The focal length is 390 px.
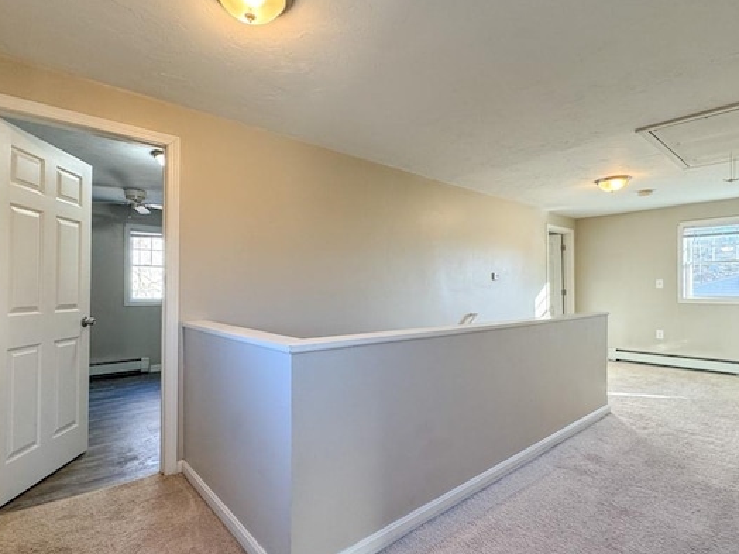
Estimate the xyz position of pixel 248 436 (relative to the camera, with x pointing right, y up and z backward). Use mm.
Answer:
(-520, -689, -1639)

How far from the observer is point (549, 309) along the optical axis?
5832 mm

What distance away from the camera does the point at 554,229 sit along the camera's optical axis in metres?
5.97

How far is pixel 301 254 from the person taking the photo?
9.58ft

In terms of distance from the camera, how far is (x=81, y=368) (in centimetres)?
259

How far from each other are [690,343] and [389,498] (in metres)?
5.57

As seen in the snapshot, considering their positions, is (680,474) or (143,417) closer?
(680,474)

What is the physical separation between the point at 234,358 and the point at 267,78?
1.47 meters

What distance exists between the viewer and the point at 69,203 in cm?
252

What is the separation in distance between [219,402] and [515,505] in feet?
5.33

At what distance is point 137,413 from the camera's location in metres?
3.47

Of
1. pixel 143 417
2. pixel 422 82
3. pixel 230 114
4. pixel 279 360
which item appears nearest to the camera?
pixel 279 360

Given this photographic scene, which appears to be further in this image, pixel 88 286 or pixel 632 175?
pixel 632 175

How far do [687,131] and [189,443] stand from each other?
393 centimetres

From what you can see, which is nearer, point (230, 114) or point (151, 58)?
point (151, 58)

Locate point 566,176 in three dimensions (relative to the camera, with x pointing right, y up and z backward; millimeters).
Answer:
(2010, 1015, -3964)

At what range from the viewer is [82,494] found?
210 cm

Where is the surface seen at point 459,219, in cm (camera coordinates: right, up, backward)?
(100, 64, -434)

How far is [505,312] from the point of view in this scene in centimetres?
493

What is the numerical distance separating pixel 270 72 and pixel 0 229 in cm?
160

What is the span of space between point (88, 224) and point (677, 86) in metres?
3.79

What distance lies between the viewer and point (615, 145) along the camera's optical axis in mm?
3096

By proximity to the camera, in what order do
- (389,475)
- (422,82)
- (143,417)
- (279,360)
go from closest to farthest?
(279,360) < (389,475) < (422,82) < (143,417)
